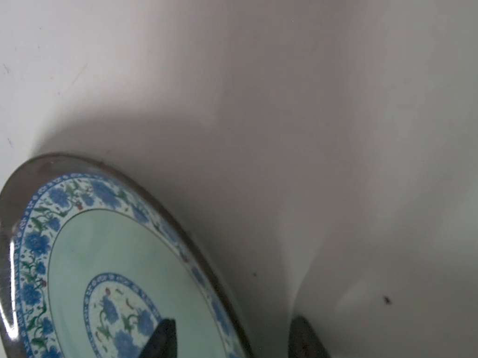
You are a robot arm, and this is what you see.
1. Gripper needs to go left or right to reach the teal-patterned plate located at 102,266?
left
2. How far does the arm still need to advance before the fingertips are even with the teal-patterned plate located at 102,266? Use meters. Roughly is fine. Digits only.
0.04
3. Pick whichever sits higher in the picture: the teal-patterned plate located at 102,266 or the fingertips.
the teal-patterned plate located at 102,266
